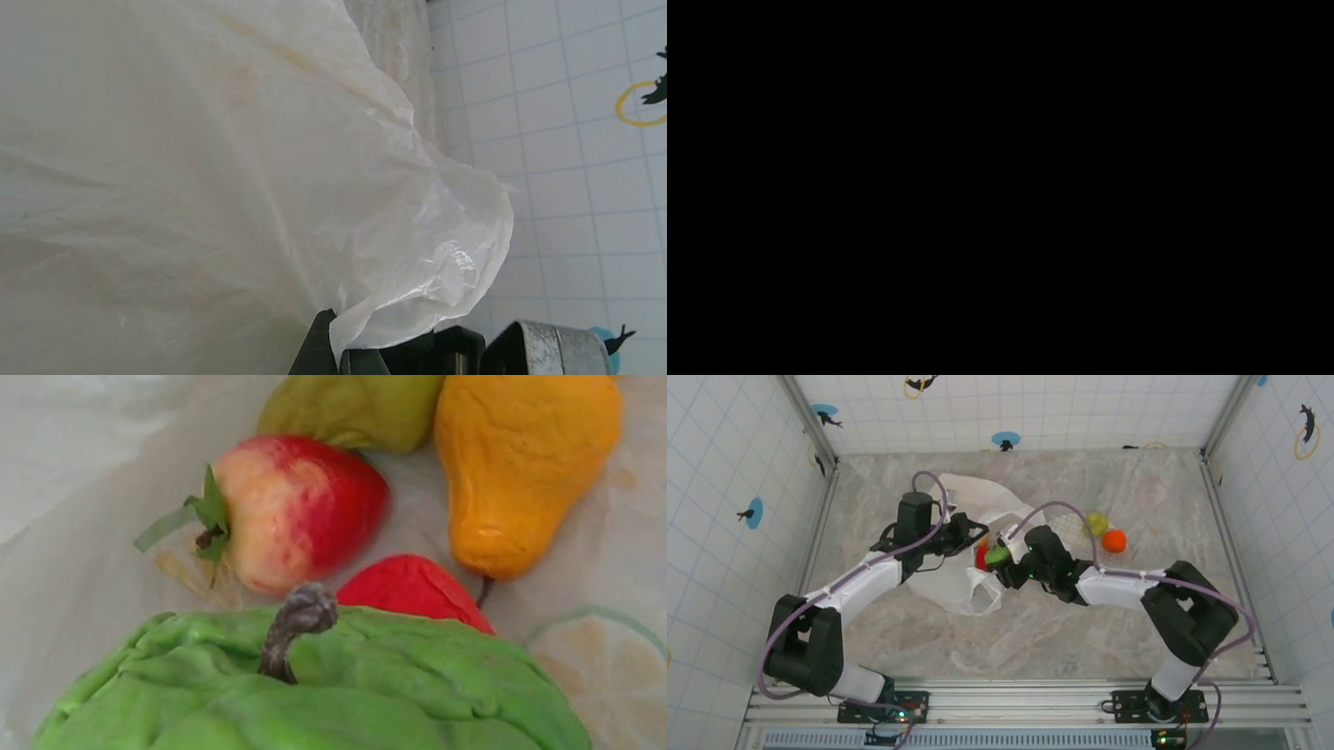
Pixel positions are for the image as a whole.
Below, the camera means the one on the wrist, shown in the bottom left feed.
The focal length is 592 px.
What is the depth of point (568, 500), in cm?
20.3
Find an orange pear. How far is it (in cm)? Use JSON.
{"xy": [524, 449], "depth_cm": 19.2}
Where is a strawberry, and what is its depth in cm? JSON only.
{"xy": [295, 510], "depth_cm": 20.2}
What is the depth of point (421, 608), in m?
0.17
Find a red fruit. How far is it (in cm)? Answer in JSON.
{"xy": [414, 594], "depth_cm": 16.9}
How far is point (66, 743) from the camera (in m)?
0.07
